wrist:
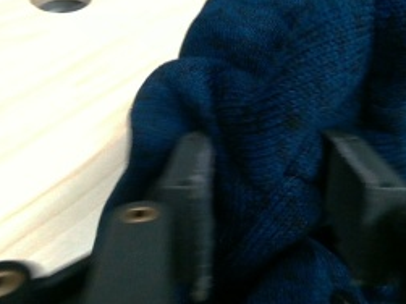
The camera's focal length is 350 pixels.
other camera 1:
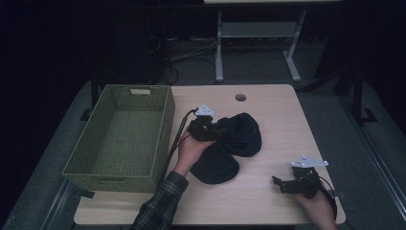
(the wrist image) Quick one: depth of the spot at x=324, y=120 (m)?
The spot at x=324, y=120 sits about 0.097 metres away.
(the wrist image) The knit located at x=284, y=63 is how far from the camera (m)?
About 0.091 metres from the camera.
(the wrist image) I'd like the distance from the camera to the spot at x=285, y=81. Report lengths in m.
It's 0.090 metres away.
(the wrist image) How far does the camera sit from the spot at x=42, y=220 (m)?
Depth: 0.193 metres.
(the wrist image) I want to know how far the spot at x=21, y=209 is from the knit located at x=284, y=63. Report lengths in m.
Looks like 0.165 metres.
